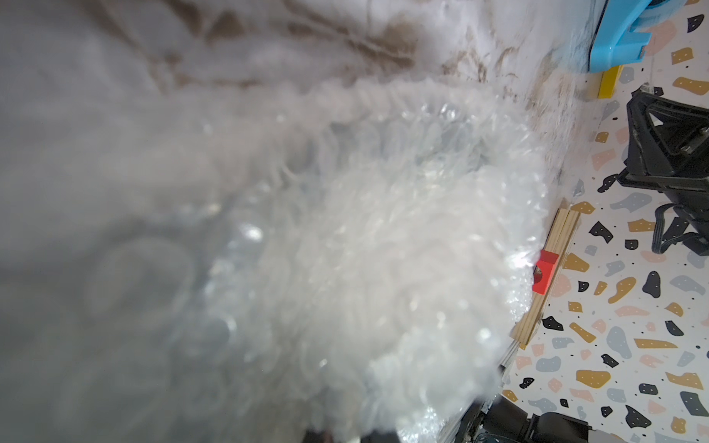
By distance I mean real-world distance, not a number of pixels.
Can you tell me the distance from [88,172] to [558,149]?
0.388m

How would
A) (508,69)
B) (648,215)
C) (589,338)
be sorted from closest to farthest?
(508,69)
(648,215)
(589,338)

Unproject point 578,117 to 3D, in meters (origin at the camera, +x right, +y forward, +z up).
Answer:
(0.281, 0.330, 0.122)

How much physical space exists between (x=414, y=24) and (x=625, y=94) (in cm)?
73.0

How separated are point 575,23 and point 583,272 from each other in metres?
0.584

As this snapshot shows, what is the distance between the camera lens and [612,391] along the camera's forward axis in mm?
579

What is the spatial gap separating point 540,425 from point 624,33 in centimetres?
48.5

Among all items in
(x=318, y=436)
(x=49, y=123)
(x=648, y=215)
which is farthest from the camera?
(x=648, y=215)

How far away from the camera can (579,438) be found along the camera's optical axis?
0.366m

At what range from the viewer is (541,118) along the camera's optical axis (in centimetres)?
22.0

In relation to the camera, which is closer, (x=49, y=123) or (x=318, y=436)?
(x=49, y=123)

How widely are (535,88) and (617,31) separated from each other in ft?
0.571

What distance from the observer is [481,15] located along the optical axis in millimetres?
113

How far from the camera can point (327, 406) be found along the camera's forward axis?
0.071 metres

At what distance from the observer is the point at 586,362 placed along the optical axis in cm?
60.4

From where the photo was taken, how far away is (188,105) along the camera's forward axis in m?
0.049

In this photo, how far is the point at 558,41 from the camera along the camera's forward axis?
19.2 centimetres

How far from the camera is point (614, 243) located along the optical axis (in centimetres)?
56.3

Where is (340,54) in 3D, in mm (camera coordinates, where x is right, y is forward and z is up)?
(-4, 69, 41)

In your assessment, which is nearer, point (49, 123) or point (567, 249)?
point (49, 123)

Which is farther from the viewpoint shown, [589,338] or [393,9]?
[589,338]

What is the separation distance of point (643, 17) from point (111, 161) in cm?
43.4

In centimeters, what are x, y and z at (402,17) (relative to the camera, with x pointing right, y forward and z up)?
(1.5, 8.2, 5.9)
